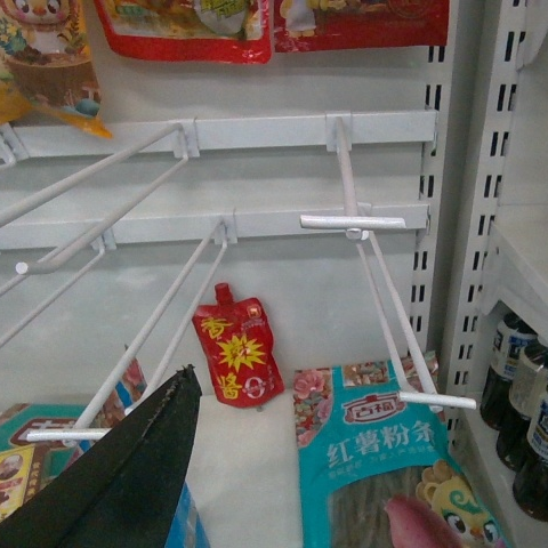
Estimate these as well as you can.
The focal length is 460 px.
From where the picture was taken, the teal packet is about 0.489m away.
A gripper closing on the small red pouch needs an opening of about 0.090m.
